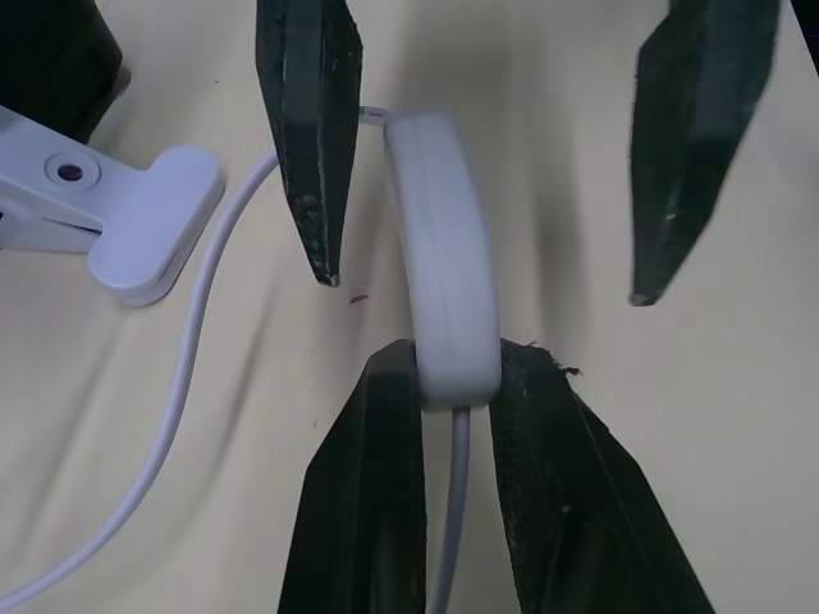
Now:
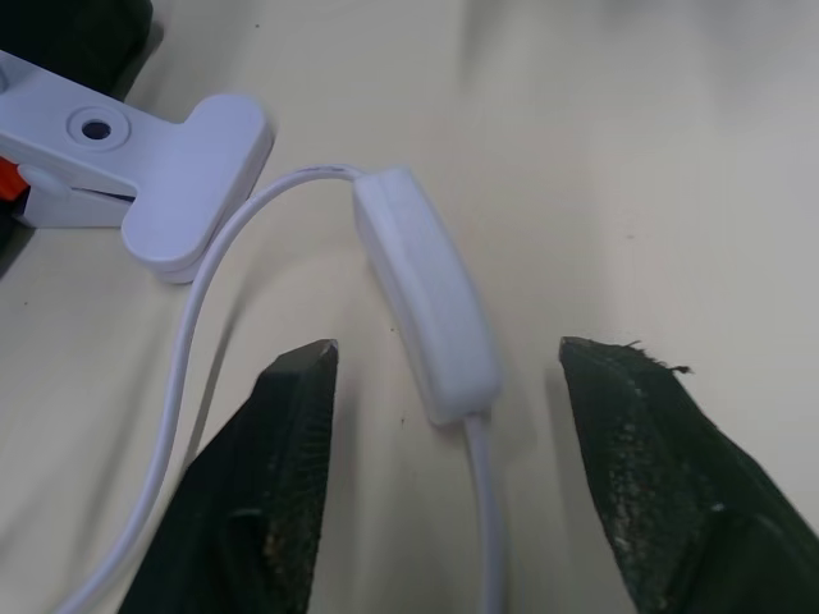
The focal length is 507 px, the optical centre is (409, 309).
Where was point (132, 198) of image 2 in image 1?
[99, 232]
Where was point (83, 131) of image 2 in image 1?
[58, 173]
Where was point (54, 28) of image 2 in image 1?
[33, 78]
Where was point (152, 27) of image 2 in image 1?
[120, 72]
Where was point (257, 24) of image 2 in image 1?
[216, 82]
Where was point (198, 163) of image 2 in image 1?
[158, 205]
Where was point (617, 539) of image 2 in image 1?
on the gripper
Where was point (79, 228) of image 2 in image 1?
[44, 251]
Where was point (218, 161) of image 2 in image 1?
[175, 205]
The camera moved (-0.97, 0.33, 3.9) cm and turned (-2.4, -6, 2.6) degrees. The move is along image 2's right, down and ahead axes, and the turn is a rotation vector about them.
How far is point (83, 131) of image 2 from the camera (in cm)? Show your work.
In image 1: (58, 173)
Lens distortion: small
Corrected for the turn = (58, 173) rotated by (2.4, 6, -2.6) degrees = (122, 174)
Shift in y = 174 - 131 = 43 px
Pixels from centre = 174 - 309 = -135 px
Depth = (focal length * move down - pixels from centre * move ahead) / shift = (507 * 0.33 - (-135) * 3.9) / 43 = (167.31 - (-526.5)) / 43 = 693.81 / 43 = 16.1 cm
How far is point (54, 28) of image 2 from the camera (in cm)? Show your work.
In image 1: (33, 78)
Lens distortion: small
Corrected for the turn = (33, 78) rotated by (2.4, 6, -2.6) degrees = (94, 84)
Shift in y = 84 - 28 = 56 px
Pixels from centre = 84 - 309 = -225 px
Depth = (focal length * move down - pixels from centre * move ahead) / shift = (507 * 0.33 - (-225) * 3.9) / 56 = (167.31 - (-877.5)) / 56 = 1044.81 / 56 = 18.7 cm
